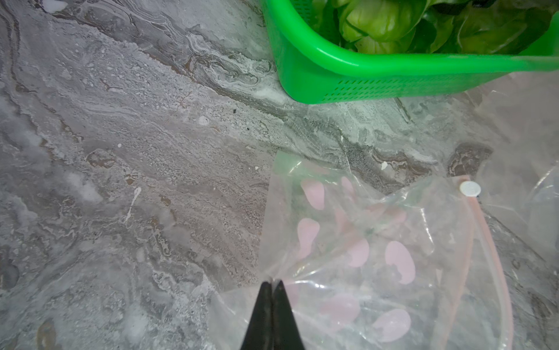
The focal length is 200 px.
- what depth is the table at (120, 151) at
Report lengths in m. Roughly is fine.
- About 0.17 meters
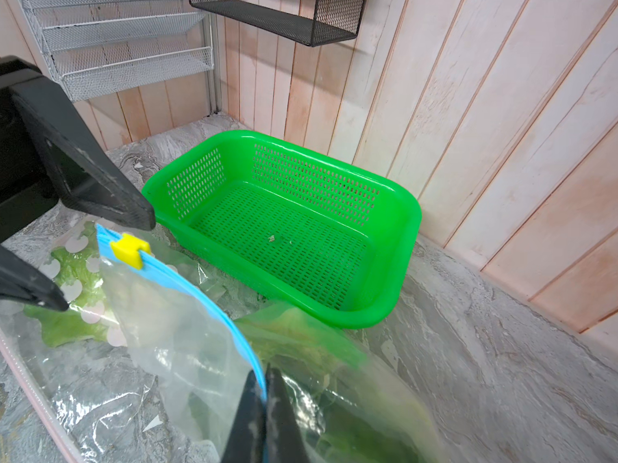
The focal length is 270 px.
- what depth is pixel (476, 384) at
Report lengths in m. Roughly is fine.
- About 0.37 meters
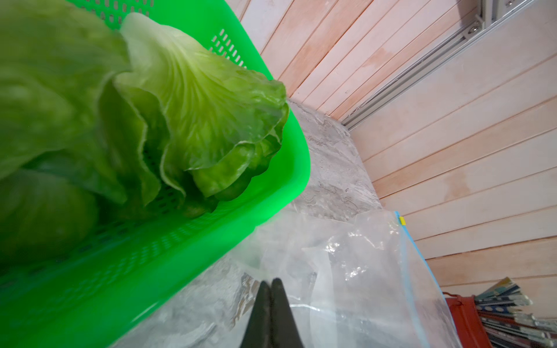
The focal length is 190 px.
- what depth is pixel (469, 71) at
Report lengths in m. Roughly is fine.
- About 0.48 meters
